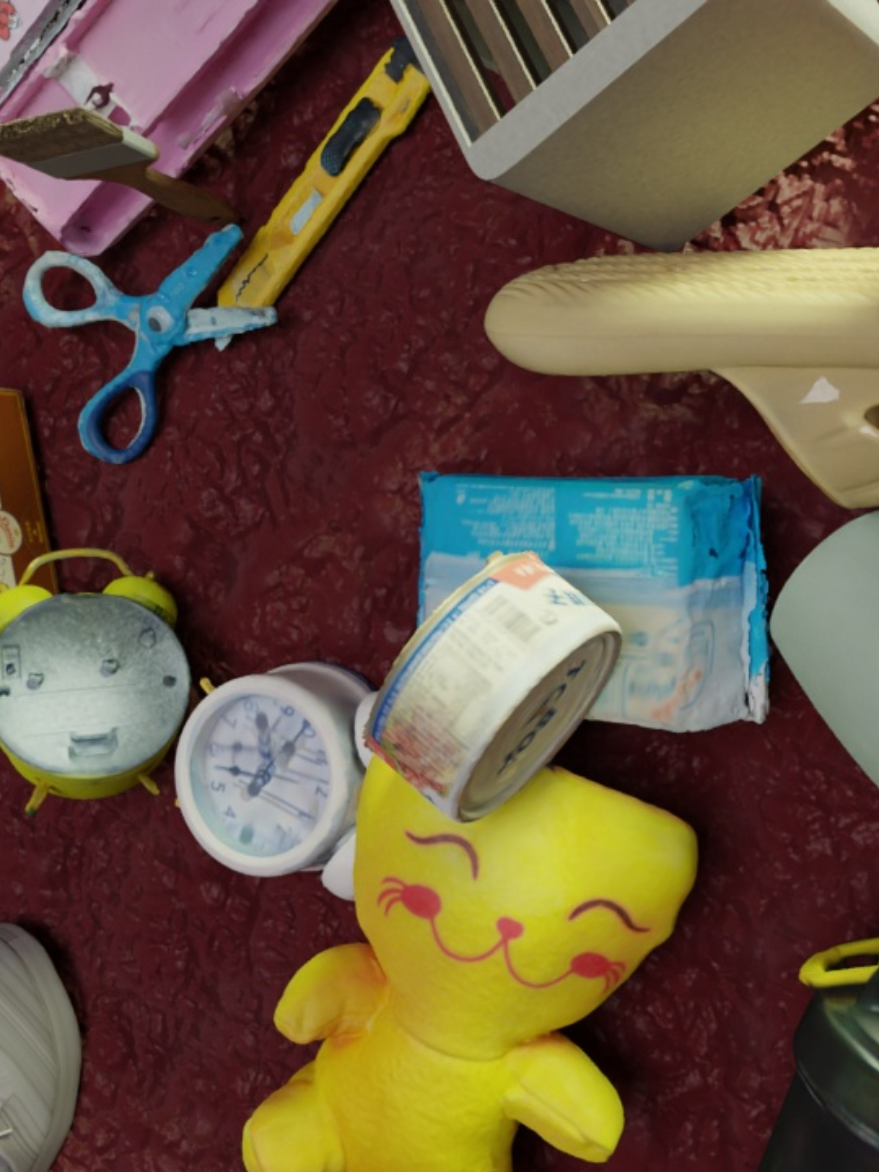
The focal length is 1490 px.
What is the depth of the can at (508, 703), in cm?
49.5
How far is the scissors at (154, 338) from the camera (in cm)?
66.2
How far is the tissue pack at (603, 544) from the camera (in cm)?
56.0
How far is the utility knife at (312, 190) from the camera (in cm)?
63.8
